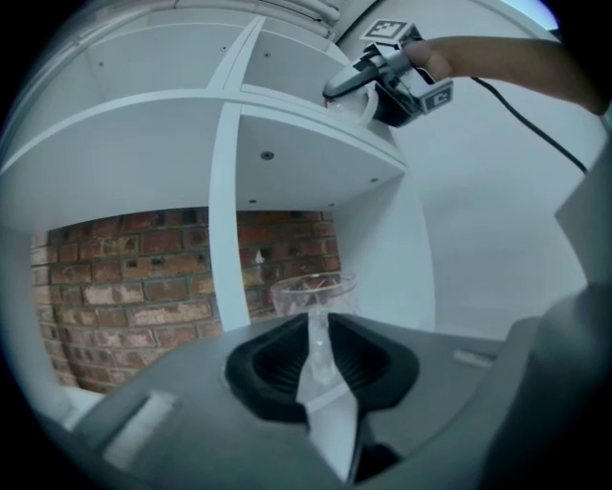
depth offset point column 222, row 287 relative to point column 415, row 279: -16.2 cm
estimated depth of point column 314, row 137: 13.1 cm
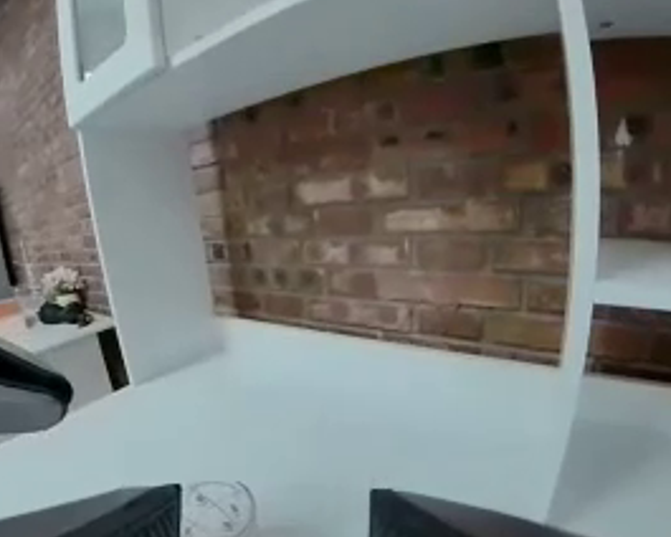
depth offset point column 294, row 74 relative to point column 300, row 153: -18.2 cm
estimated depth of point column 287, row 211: 78.7 cm
